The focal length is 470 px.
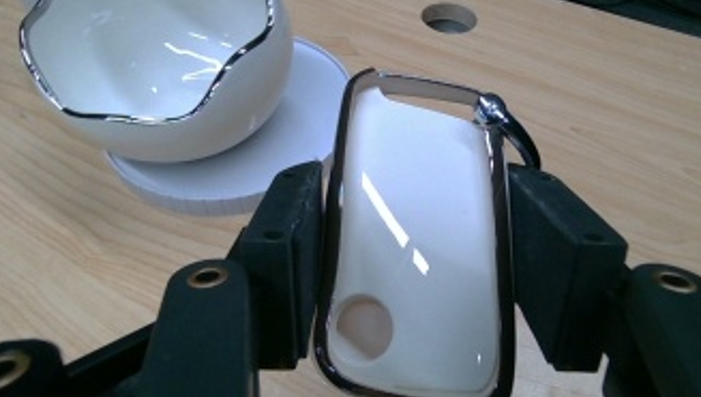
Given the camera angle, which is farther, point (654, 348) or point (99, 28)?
point (99, 28)

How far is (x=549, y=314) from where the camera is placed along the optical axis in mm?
79

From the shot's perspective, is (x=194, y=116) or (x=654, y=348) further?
(x=194, y=116)

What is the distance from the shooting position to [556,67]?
0.36 meters

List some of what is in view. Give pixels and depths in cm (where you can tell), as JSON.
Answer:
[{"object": "white case", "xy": [414, 250]}, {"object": "egg-shaped bowl", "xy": [163, 56], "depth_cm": 29.7}]

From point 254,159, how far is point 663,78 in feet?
1.07

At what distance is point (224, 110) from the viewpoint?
23.3 centimetres

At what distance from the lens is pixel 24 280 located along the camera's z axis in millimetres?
256

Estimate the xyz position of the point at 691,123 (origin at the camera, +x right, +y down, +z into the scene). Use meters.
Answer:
(0.251, -0.055, 0.327)

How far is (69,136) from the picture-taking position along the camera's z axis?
0.32 meters

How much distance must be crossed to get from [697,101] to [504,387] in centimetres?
37.0

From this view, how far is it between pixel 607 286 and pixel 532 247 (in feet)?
0.05

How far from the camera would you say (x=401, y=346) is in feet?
0.28

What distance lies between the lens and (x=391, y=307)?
88mm

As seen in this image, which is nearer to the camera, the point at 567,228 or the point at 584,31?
the point at 567,228

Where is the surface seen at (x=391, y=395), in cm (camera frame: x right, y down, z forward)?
(0.7, 3.5, 8.3)

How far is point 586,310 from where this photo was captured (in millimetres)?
74

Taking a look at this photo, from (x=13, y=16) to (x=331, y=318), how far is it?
1.515ft
